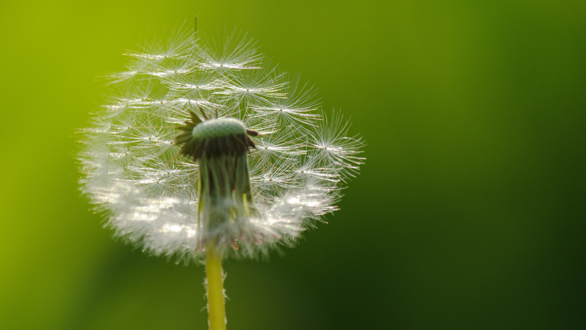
How about the spherical seed ball, does it exceed 10 centimeters across? True or false? false
Estimate depth: the spherical seed ball. ~13.6 centimeters
